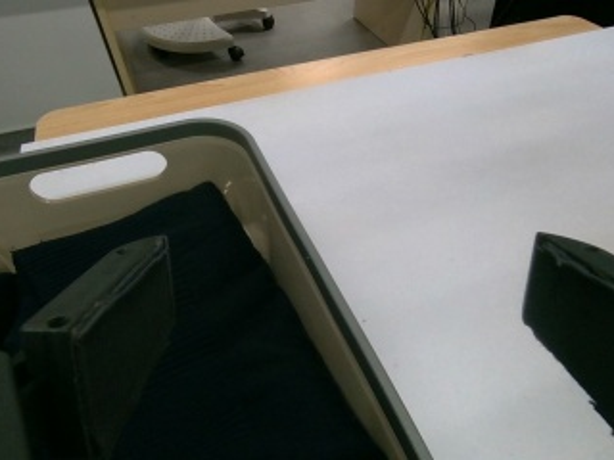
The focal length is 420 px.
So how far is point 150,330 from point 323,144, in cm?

33.9 cm

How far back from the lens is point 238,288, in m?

0.238 m

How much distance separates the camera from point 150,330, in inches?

3.2 in

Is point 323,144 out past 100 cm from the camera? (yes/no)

No

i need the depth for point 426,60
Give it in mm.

561 mm

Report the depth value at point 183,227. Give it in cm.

25.8 cm

